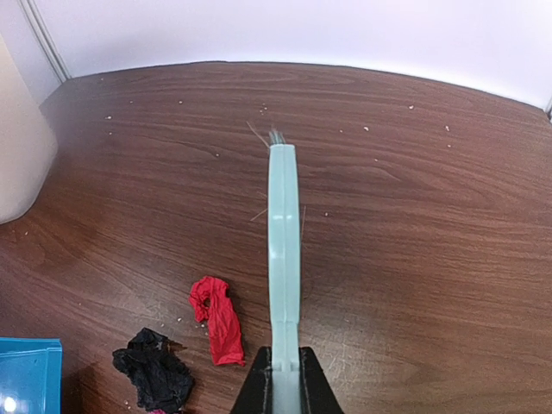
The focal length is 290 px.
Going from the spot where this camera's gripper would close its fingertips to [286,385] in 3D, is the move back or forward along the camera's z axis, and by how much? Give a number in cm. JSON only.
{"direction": "back", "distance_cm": 2.1}

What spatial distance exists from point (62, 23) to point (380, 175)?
2.661ft

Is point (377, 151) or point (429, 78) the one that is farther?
point (429, 78)

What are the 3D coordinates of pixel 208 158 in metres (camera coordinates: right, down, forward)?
(-0.084, -0.055, 0.335)

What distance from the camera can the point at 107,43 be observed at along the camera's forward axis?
53.0 centimetres

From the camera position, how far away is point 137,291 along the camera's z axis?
0.242m

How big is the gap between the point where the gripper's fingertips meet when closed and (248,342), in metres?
0.131

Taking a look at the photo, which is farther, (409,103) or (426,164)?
(409,103)

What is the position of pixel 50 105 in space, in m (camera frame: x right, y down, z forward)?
(-0.555, -0.241, 0.527)

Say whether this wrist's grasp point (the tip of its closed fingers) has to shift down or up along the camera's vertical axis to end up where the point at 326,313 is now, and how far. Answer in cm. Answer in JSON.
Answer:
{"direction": "down", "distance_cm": 3.1}

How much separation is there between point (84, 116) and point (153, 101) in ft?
0.518

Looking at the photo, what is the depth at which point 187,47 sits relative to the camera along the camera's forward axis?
506mm

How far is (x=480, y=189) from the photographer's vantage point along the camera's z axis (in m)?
0.270

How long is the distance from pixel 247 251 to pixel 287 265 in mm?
174

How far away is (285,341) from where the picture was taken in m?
0.083

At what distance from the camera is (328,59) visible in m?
0.457

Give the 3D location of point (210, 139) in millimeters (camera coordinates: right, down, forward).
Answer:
(-87, -83, 355)

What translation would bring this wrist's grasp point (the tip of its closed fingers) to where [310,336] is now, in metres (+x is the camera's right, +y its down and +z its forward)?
(0.022, 0.046, 0.116)

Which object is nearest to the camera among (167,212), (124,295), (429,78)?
(124,295)

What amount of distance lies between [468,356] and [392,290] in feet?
0.291

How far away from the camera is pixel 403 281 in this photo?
0.225 metres

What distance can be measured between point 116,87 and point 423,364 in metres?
0.654

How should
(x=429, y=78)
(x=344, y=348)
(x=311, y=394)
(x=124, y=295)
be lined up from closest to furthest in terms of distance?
(x=311, y=394) → (x=344, y=348) → (x=124, y=295) → (x=429, y=78)

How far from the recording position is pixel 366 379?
18.3cm

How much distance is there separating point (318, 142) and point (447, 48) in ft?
0.961

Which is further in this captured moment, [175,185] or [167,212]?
[175,185]

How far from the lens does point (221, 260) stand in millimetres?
255
